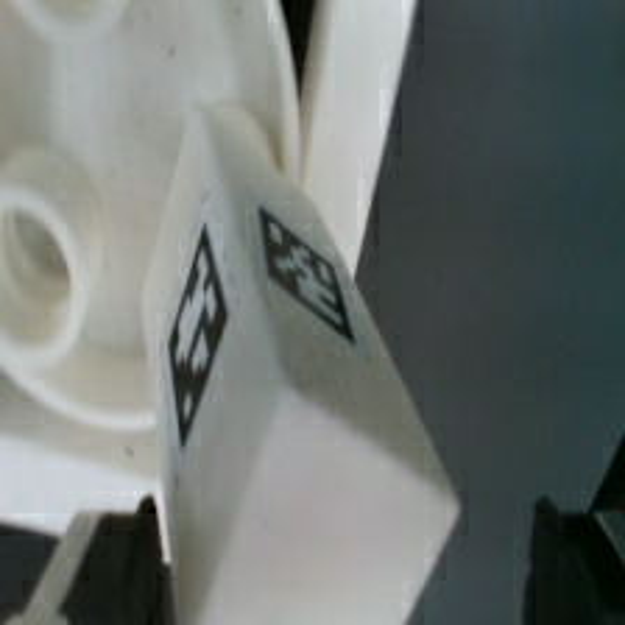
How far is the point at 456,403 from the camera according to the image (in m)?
0.192

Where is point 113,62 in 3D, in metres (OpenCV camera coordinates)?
(-0.060, -0.040, 0.130)

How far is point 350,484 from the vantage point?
2.79 inches

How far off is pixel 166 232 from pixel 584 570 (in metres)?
0.094

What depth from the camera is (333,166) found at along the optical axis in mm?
125

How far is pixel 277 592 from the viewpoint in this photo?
7.5cm

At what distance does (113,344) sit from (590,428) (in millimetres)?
208

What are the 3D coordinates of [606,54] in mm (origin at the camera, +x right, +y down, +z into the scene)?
(104, -51, 158)

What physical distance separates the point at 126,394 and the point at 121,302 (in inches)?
0.70

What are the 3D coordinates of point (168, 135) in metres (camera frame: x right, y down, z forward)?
(-0.046, -0.030, 0.137)

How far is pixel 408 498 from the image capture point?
7.4 centimetres

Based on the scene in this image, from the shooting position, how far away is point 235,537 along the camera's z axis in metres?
0.071

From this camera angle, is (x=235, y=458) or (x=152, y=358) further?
(x=152, y=358)

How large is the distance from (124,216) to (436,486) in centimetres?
11.2

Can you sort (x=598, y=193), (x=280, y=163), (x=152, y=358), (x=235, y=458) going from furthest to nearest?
(x=598, y=193)
(x=280, y=163)
(x=152, y=358)
(x=235, y=458)

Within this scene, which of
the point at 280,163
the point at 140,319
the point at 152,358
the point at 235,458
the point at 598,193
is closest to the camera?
the point at 235,458

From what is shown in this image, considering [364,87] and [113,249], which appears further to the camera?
[113,249]

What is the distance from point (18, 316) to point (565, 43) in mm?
186

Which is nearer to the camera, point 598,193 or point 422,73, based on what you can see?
point 422,73

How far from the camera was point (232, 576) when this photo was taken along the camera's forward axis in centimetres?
7.2

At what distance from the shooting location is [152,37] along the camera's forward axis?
0.423 ft

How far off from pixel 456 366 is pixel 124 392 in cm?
12.9

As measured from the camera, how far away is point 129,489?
14.8 cm
